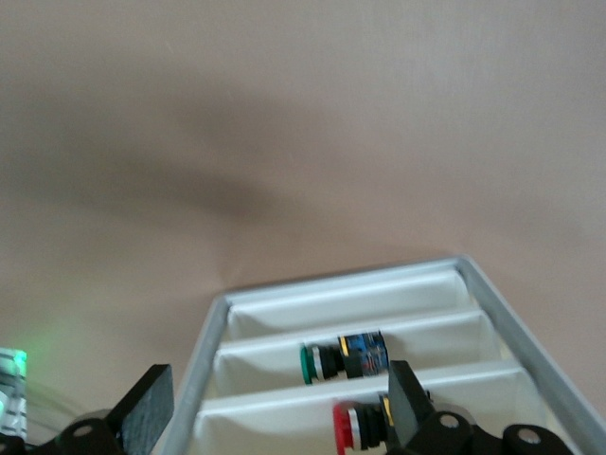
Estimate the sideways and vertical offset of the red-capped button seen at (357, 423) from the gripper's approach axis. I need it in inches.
1.9 inches to the right, then 3.5 inches down
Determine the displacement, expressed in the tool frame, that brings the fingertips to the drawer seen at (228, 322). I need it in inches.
2.9 inches to the left, then 2.2 inches down, then 9.0 inches forward
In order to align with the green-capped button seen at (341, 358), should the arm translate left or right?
right
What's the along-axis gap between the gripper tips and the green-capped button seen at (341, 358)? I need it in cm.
16.3 centimeters
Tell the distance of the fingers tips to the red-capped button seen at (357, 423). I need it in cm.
14.3 centimeters
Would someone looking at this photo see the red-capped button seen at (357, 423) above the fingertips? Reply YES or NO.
NO
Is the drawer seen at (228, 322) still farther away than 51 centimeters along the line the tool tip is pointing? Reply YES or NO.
NO
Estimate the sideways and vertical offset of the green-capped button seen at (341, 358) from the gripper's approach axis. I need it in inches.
1.7 inches to the right, then 2.7 inches down
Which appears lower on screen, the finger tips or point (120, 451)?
point (120, 451)
